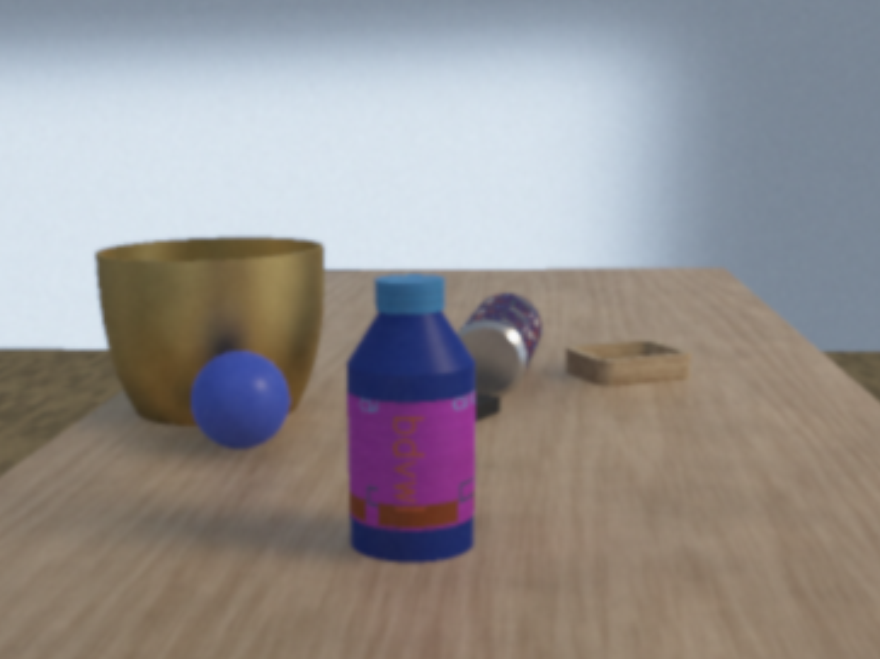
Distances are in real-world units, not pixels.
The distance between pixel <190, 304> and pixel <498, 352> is 21 cm.
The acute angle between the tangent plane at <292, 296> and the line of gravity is 2°.
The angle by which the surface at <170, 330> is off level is 84°.
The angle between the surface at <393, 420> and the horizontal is 90°.
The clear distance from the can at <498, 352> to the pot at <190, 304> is 9 cm.
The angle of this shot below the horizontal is 10°.
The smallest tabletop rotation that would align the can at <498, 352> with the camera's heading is 9°.
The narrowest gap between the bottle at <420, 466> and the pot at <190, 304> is 20 cm.
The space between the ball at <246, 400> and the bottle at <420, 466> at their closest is 14 cm.
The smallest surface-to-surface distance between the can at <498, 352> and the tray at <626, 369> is 2 cm.
